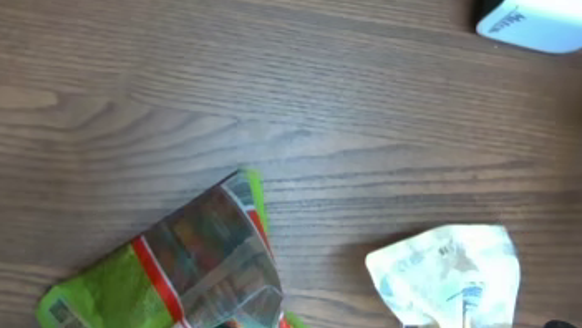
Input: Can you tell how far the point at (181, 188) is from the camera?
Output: roughly 38.8 centimetres
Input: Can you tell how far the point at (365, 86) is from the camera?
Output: roughly 42.6 centimetres
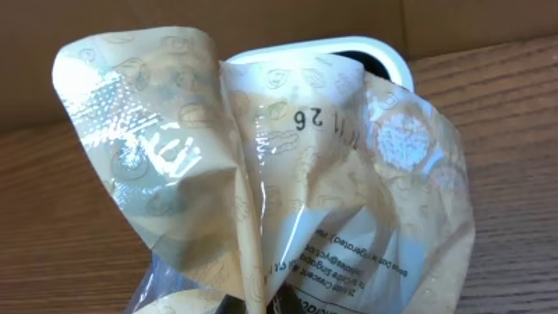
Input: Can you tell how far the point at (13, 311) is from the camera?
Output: roughly 28.1 centimetres
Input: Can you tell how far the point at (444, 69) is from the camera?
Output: roughly 26.1 centimetres
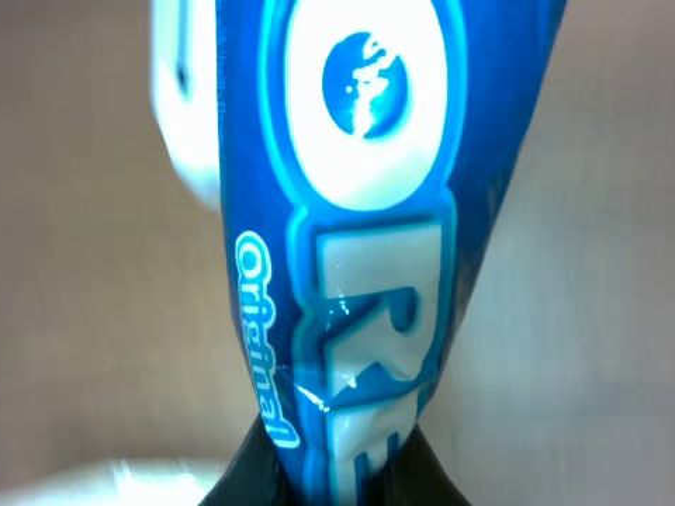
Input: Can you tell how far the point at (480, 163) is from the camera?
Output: roughly 6.9 centimetres
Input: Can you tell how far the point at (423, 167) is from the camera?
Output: roughly 6.6 centimetres
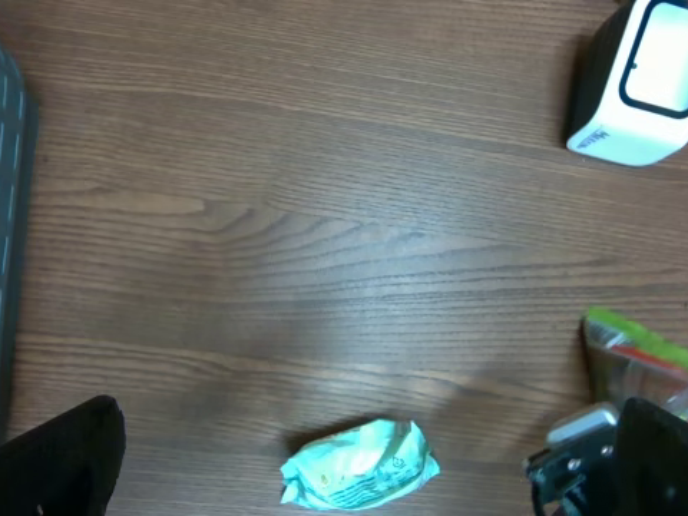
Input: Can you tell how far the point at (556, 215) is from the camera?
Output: roughly 42.1 centimetres
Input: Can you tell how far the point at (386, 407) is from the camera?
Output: roughly 39.5 centimetres
